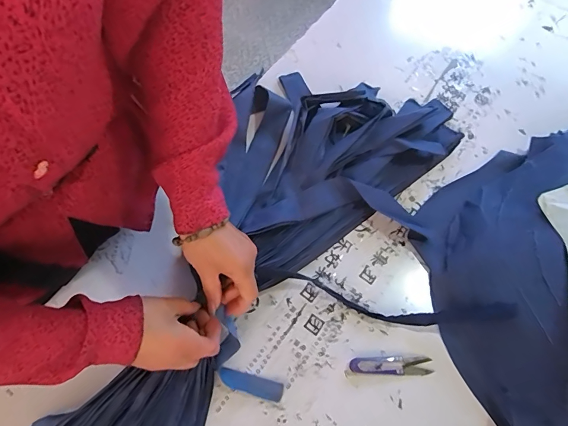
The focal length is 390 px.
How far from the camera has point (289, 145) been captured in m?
0.614

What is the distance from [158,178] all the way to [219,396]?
27.2 cm

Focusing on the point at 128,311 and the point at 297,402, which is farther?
the point at 297,402

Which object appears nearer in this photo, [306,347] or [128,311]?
[128,311]

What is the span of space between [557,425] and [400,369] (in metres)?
0.167

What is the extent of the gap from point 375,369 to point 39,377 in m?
0.370

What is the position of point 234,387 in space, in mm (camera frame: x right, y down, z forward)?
(-60, 211, 473)

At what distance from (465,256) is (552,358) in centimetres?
15.7

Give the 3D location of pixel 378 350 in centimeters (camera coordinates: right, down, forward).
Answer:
(12.4, 17.9, 50.6)

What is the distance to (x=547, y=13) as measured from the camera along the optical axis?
2.580 ft

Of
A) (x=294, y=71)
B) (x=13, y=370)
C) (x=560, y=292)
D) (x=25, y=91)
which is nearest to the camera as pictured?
(x=25, y=91)

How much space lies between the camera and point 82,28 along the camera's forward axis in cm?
22.0

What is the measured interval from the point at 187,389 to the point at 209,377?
28 mm

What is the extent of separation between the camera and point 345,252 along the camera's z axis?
0.563 metres

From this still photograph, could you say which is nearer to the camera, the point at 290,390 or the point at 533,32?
the point at 290,390

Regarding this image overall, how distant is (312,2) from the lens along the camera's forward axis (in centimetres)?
195.7

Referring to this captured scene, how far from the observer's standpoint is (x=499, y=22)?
31.26 inches

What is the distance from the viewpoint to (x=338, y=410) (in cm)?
47.5

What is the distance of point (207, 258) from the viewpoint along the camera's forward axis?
0.417 m

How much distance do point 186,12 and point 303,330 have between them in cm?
38.9

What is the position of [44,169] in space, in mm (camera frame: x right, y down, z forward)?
(-164, -30, 269)

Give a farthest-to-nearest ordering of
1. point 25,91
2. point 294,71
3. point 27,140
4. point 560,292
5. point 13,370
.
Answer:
1. point 294,71
2. point 560,292
3. point 13,370
4. point 27,140
5. point 25,91

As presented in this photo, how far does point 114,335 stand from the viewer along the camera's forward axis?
1.179 feet
